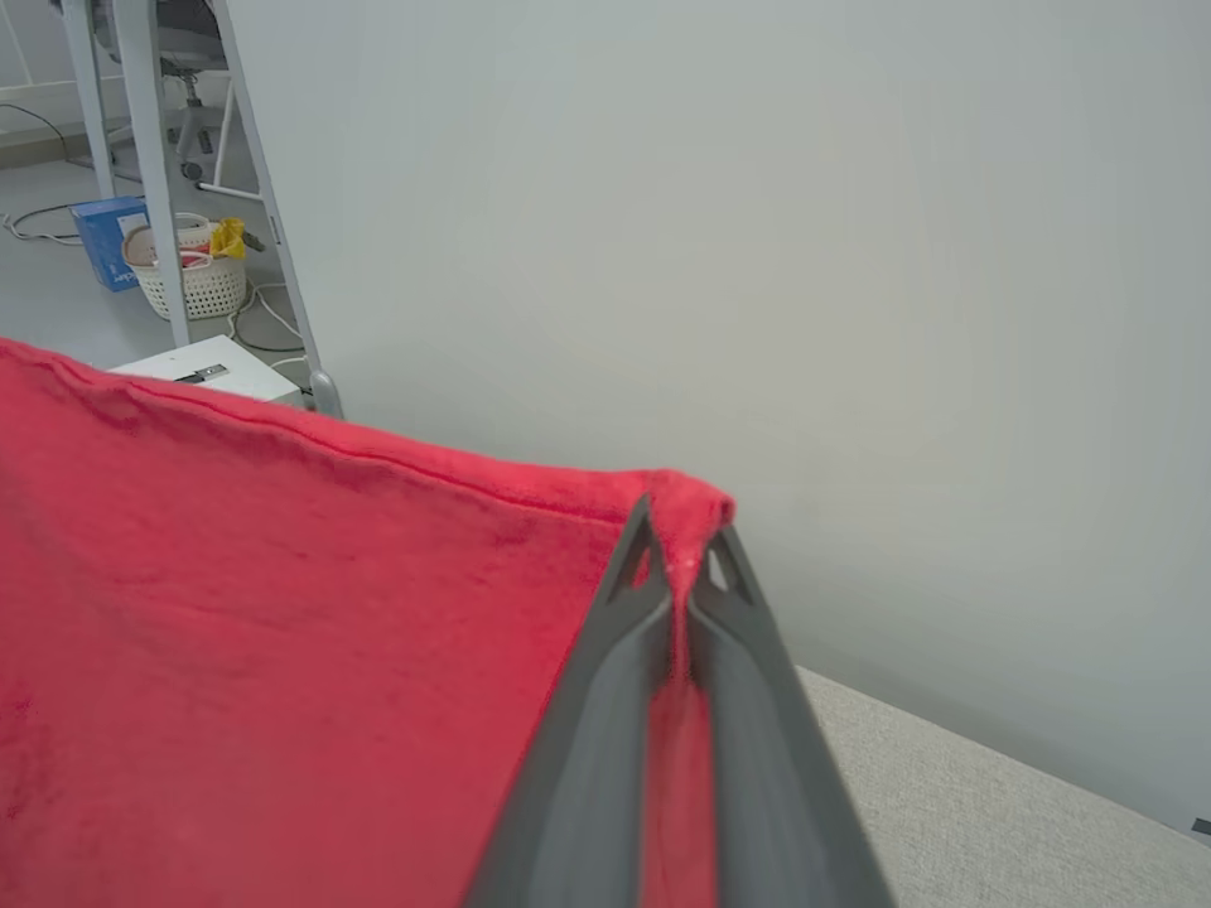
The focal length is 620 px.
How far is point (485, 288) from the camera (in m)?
0.63
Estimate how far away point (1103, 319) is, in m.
0.38
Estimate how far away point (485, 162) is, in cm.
55.1
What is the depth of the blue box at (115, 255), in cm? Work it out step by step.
Physical size ≈ 22.2 cm
Edge pixels: (106, 200), (121, 289)
Apparent size = √((121 − 106)² + (289 − 200)²) = 90 px
Depth = focal length × physical size / apparent size = 620 × 22.2 / 90 = 152.9 cm
